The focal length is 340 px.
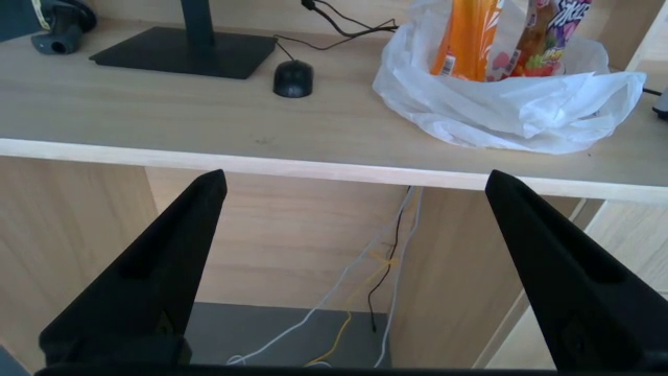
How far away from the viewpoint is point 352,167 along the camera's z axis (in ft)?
1.031

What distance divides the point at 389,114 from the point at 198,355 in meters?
1.021

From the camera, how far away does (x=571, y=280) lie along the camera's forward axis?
3.35 inches

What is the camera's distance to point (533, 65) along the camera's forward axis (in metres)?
0.428

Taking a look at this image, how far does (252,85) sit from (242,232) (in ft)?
2.007

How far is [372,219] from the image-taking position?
3.120ft

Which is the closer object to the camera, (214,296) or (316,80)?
(316,80)

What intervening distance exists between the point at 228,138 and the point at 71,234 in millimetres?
537

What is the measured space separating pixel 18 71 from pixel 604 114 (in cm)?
66.2

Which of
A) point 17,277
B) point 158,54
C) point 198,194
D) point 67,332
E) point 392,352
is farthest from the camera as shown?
point 392,352

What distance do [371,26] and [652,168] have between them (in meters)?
0.533

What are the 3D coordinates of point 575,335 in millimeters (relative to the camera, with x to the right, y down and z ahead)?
(58, 33, 84)

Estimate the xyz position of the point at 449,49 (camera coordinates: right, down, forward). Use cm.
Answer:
(14.3, -18.8, 43.0)

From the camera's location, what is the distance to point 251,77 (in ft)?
1.570

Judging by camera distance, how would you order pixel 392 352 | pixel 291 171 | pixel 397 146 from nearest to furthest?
1. pixel 291 171
2. pixel 397 146
3. pixel 392 352

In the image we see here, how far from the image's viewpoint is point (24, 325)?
0.596 m

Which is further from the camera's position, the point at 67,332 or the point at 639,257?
the point at 639,257

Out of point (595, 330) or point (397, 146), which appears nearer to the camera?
point (595, 330)

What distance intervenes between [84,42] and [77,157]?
357 millimetres

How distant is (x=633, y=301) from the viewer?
0.248 feet

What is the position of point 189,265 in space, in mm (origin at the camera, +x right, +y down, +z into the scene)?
(-41, 19, 97)

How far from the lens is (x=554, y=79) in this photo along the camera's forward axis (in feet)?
0.854

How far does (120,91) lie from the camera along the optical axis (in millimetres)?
410
